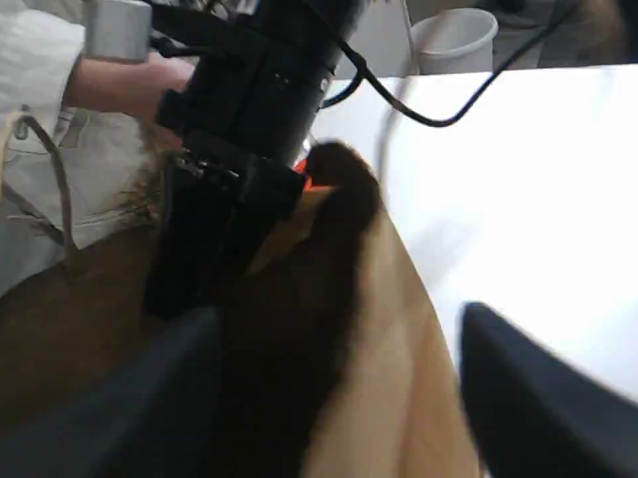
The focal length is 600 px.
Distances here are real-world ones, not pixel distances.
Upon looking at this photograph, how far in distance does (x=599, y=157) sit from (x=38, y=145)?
19.02 inches

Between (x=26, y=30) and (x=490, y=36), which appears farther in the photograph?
(x=490, y=36)

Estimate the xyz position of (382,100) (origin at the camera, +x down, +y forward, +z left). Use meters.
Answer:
(-0.174, 0.746, -0.080)

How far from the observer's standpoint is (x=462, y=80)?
2.386 ft

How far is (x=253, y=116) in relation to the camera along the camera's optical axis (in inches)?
10.15

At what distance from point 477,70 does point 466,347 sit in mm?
1848

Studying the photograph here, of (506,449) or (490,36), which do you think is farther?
(490,36)

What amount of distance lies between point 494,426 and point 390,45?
59.67 inches

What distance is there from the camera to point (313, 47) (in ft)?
0.863

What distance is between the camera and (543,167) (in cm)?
57.5

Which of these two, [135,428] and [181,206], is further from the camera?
[181,206]

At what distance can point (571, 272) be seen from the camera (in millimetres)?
480

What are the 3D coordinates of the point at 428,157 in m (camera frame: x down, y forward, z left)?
(-0.087, 0.636, -0.117)

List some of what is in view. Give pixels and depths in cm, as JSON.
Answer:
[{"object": "white bin", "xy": [454, 36], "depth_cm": 182.7}]

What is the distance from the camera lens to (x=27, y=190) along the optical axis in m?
0.527

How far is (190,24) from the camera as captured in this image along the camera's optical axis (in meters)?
0.253

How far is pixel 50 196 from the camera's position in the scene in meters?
0.536

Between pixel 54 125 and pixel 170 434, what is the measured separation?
378 millimetres
